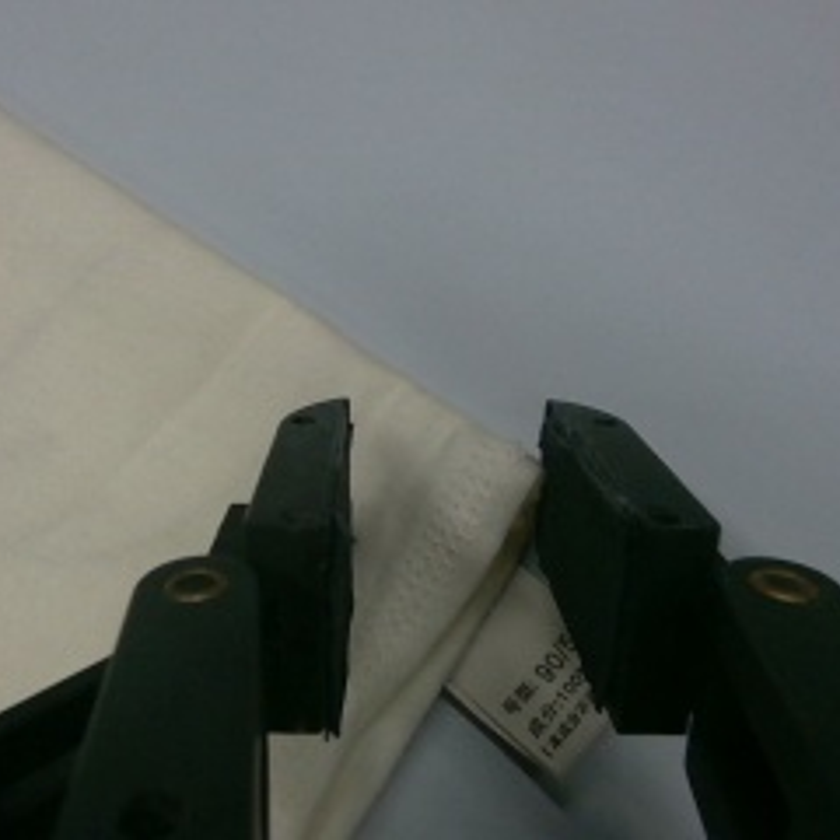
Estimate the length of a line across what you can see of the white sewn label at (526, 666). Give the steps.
Physical size: about 2.0 cm
Edges: (484, 627), (599, 734)
Apparent size = sqrt((599 - 484)^2 + (734 - 627)^2) = 157 px
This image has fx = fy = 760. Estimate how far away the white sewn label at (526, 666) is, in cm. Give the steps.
Depth = focal length * physical size / apparent size = 760 * 2.0 / 157 = 9.7 cm
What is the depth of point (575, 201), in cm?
14.3
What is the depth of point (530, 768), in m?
0.101
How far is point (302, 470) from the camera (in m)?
0.080
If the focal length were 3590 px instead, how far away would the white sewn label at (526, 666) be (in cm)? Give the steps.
Depth = focal length * physical size / apparent size = 3590 * 2.0 / 157 = 45.7 cm
